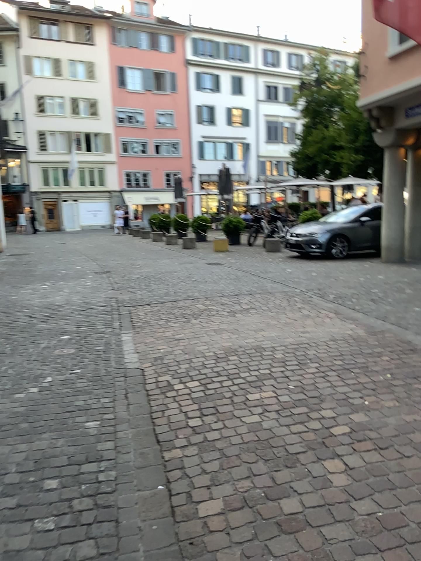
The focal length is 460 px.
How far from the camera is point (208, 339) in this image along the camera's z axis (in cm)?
478

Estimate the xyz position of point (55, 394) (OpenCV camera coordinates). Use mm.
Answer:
(-1180, 916, 3539)

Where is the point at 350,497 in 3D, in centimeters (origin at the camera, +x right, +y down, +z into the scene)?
(63, 99, 207)

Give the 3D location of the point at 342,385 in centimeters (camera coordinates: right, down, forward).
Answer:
(95, 80, 333)

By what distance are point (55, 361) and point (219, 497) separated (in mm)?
2655

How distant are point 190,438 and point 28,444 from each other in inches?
38.0

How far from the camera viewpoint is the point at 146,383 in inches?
147

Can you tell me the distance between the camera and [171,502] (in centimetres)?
218

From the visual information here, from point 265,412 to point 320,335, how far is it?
6.08 feet

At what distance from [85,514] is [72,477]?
33 centimetres

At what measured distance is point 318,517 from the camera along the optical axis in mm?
1965

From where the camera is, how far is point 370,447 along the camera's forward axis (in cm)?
247

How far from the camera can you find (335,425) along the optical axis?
2742 millimetres

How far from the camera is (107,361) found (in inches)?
170

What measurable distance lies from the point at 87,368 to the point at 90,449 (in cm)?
152

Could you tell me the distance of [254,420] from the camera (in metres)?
2.90

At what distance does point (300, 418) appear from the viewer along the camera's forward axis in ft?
9.41
